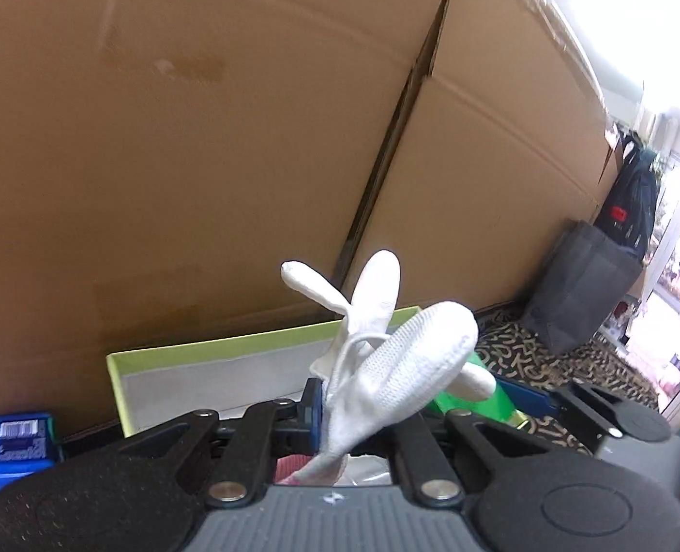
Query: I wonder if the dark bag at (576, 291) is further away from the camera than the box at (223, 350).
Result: Yes
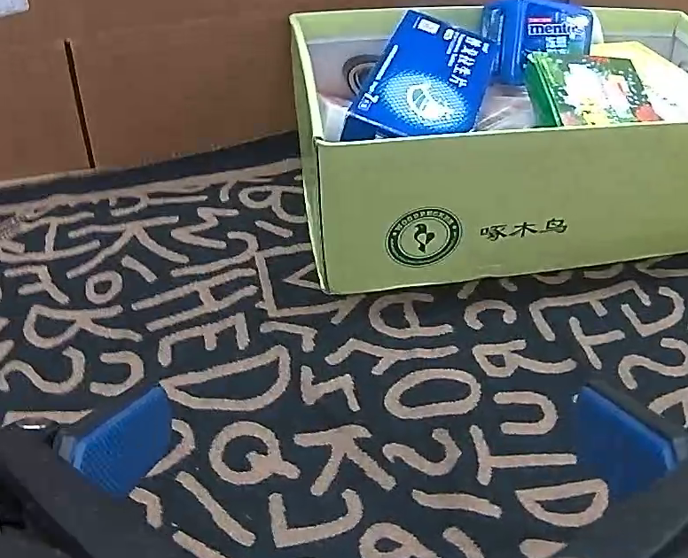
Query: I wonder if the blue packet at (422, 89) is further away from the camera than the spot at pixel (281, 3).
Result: No
